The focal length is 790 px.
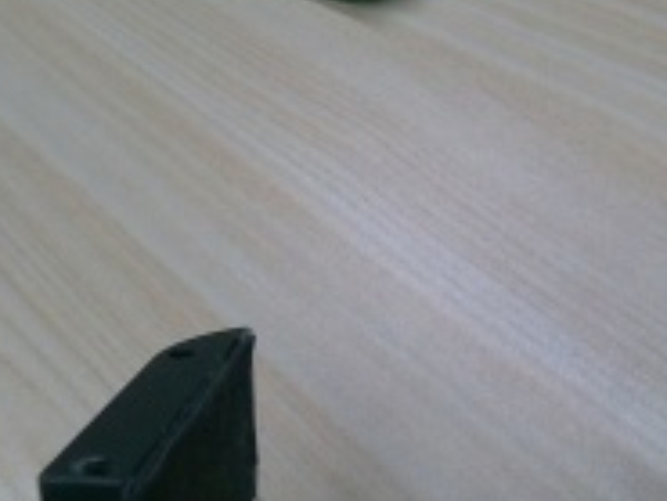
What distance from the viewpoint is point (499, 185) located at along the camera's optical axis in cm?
15.4

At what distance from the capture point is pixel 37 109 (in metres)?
0.199

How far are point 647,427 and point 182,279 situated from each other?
0.298ft

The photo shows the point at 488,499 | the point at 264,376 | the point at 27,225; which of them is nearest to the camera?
the point at 488,499

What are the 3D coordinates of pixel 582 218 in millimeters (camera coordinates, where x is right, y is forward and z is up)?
(47, 145, 6)

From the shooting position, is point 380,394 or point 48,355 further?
point 48,355

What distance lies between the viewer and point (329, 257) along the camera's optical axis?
153 millimetres

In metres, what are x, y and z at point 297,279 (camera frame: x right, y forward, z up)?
(-0.006, 0.151, -0.006)

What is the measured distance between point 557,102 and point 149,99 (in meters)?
0.094

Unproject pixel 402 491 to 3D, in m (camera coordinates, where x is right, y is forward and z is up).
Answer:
(0.011, 0.121, -0.038)

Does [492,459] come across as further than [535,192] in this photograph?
No

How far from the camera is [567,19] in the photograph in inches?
7.03

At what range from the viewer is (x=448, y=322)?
0.138 meters

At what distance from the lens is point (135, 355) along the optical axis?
0.149m

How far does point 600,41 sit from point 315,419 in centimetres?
10.5

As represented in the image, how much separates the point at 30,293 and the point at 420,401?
0.084 m

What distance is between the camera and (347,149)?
0.555 ft

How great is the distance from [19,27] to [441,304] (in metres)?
0.146

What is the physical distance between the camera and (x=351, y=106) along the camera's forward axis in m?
0.176

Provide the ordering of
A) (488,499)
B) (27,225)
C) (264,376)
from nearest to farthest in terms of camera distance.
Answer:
(488,499)
(264,376)
(27,225)

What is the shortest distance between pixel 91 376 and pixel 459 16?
115mm

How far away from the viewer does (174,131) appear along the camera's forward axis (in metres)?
0.184

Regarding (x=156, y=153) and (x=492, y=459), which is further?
(x=156, y=153)
